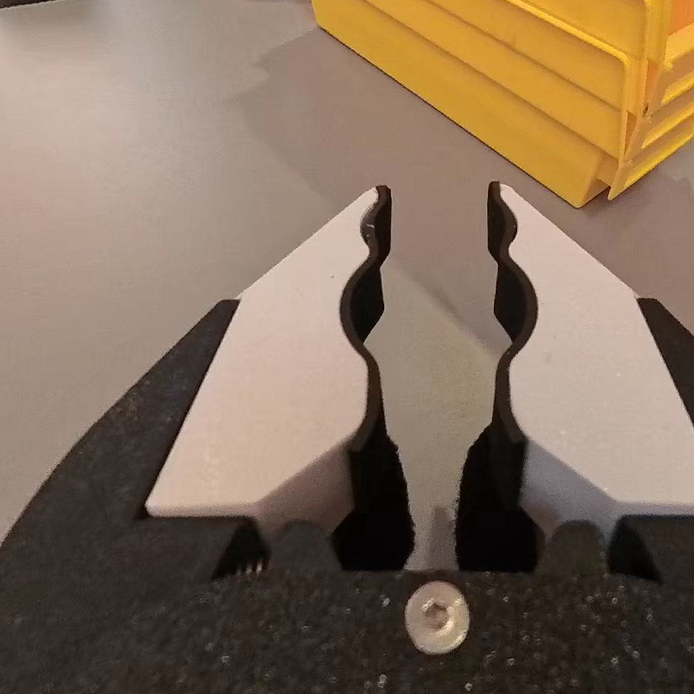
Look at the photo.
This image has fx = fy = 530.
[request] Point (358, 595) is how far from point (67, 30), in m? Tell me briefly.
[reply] Straight-line distance, point (67, 30) to point (358, 595): 0.485 m.
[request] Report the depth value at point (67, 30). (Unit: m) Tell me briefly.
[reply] Point (67, 30) sits 0.407 m from the camera.
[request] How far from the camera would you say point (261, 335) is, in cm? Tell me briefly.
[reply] From where the picture was taken, point (261, 335) is about 9.2 cm away.
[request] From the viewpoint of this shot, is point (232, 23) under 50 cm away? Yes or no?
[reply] yes
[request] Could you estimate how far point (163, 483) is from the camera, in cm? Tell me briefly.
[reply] Measured from the camera, point (163, 483) is 7.5 cm away.
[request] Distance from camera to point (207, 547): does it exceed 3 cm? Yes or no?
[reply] yes
